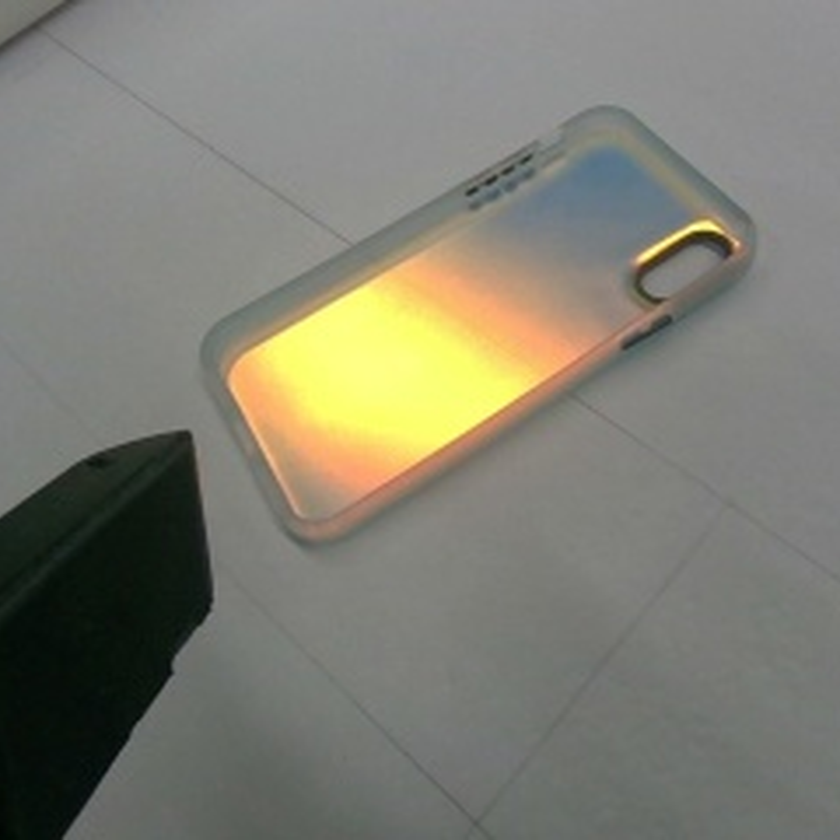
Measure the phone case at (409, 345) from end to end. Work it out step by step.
True size ≈ 15.3 cm
Opposite edges: (245, 451), (687, 168)
Size in pixels = √((687 - 245)² + (451 - 168)²) = 525 px
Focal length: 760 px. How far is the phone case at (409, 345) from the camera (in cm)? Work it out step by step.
Depth = focal length · true size / size in pixels = 760 · 15.3 / 525 = 22.1 cm
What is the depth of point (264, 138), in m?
0.259
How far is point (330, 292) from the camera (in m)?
0.226
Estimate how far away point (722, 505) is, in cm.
18.5
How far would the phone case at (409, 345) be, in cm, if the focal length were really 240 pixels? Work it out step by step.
Depth = focal length · true size / size in pixels = 240 · 15.3 / 525 = 7.0 cm
